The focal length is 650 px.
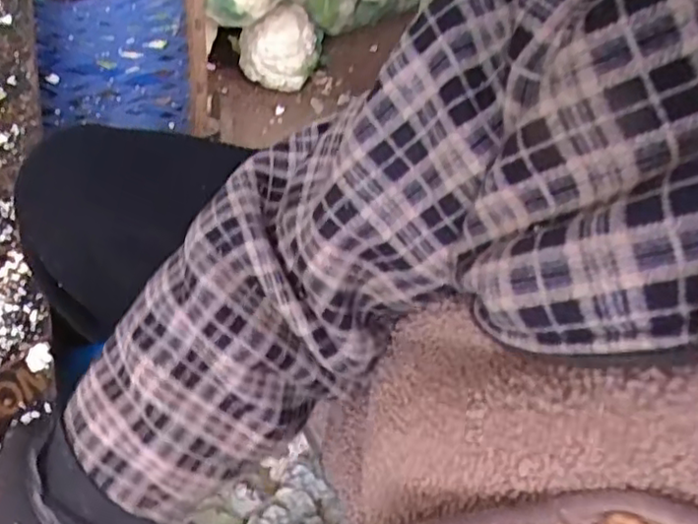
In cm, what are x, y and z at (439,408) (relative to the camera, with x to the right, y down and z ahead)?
(3.3, 5.5, 25.3)

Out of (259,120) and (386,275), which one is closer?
(386,275)

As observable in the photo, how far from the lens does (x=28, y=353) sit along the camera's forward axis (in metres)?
0.514

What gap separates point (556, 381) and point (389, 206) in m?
0.089

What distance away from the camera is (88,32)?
0.893 m

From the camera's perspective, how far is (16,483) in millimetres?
330

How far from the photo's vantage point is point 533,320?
0.677 feet

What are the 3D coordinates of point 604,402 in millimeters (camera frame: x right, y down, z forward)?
(73, 40, 200)

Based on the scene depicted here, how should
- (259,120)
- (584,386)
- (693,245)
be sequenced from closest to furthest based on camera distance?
(693,245), (584,386), (259,120)

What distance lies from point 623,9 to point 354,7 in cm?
117.3

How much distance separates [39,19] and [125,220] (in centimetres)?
59.7

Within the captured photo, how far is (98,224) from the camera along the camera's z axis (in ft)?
1.441

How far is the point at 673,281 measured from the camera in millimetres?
176

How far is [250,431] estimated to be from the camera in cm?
34.6

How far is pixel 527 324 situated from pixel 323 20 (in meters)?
1.146

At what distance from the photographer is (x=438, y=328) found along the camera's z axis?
0.285 metres

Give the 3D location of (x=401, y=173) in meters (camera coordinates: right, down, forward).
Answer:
(0.019, -0.034, 0.257)

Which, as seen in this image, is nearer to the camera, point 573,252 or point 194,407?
point 573,252

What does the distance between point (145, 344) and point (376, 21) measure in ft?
3.657

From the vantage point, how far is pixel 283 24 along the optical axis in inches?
46.15

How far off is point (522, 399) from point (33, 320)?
1.470 feet

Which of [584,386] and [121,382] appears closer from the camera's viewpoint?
[584,386]

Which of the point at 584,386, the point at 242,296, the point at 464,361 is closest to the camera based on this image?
the point at 584,386
